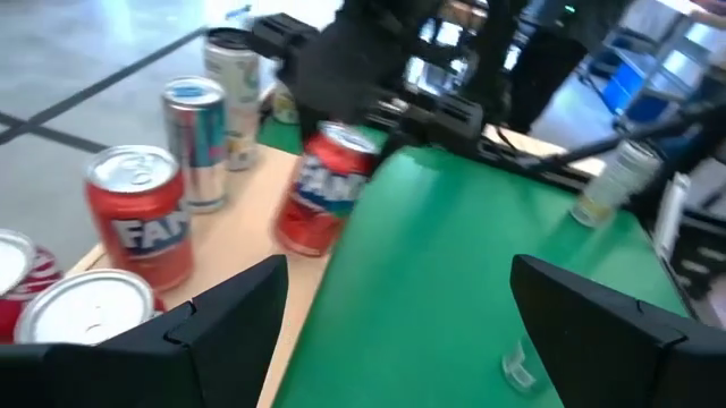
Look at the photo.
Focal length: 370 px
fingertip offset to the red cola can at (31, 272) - 19.0 centimetres to the left, 4.3 centimetres down, 7.3 centimetres forward
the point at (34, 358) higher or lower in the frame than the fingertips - lower
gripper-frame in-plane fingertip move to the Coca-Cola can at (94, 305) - 15.0 centimetres to the left, 5.5 centimetres down
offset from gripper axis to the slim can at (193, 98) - 16.7 centimetres to the left, 3.6 centimetres up
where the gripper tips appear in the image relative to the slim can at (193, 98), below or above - below
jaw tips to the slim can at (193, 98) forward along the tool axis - 24.5 centimetres
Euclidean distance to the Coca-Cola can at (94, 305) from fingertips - 17.1 centimetres
